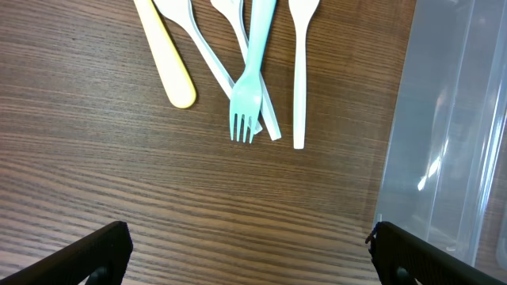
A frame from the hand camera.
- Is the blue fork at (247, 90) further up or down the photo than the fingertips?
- up
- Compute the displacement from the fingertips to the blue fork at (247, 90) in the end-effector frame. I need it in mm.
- left: 4 millimeters, up: 19 millimeters, forward: 134 millimeters
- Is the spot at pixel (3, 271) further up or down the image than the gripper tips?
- down
